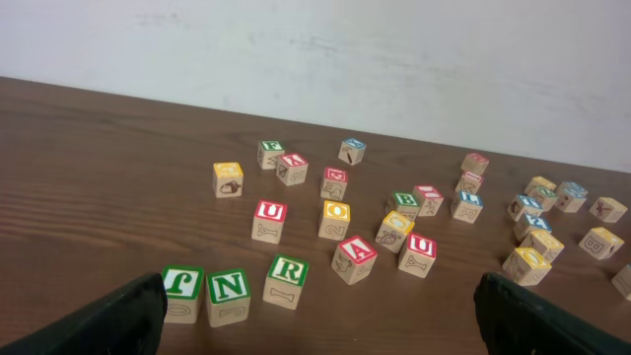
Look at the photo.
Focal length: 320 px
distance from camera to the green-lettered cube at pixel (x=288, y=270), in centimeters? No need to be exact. It's about 27 cm away.
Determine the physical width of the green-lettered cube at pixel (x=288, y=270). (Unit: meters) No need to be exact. That'd be about 0.03 m.
